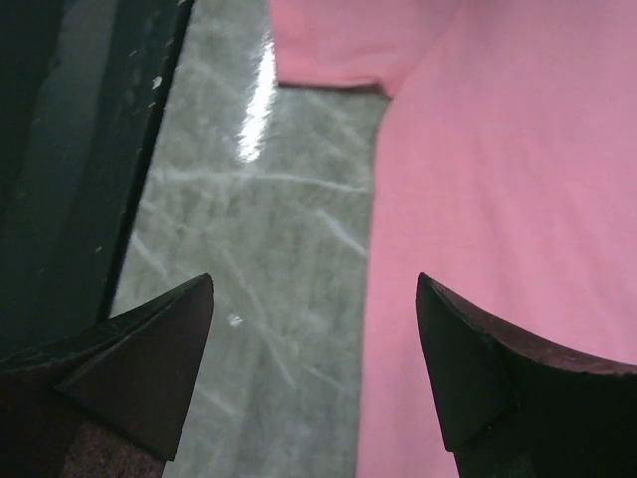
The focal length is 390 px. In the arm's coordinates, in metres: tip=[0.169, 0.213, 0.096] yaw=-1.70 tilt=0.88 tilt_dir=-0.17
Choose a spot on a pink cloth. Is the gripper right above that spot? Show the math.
Pink cloth: at (505, 199)
Spot straight below the gripper: (312, 268)
Gap right in the image ≈ 0.118 m
Gap up in the image ≈ 0.043 m
Image right, in the arm's axes = (cos(yaw), sin(yaw)) = (cos(-1.70), sin(-1.70)) = (-0.129, -0.992)
Image up, in the arm's axes = (-sin(yaw), cos(yaw)) = (0.992, -0.129)
Move = gap right · image right + gap up · image up = 0.118 · (-0.129, -0.992) + 0.043 · (0.992, -0.129) = (0.027, -0.123) m
Target = tip + move = (0.169, 0.213) + (0.027, -0.123) = (0.196, 0.090) m
Length of the move = √(0.027² + (-0.123)²) = 0.126 m
Lined up (within 0.02 m)? 0.126 ≥ 0.02, so no
